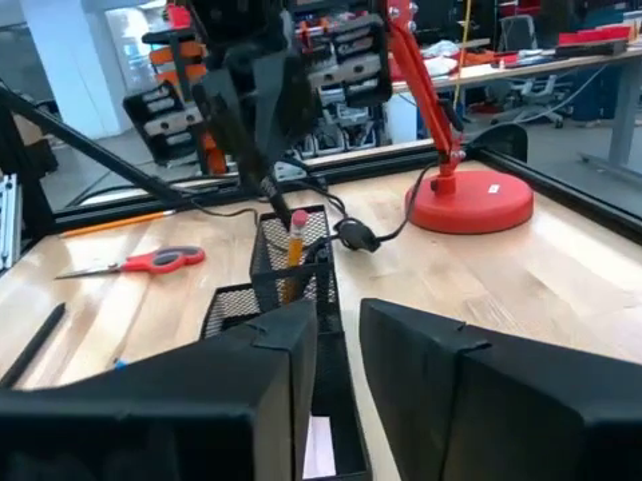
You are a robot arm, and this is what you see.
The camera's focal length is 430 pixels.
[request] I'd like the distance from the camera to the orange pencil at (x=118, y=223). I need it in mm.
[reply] 679
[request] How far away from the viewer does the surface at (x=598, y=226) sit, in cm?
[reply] 47.5
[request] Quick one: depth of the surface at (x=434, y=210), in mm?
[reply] 509
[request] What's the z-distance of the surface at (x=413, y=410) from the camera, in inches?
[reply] 2.8
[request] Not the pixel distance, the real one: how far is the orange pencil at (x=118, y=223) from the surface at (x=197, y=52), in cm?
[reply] 196.1
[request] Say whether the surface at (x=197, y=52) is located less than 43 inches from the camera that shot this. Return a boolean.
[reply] False
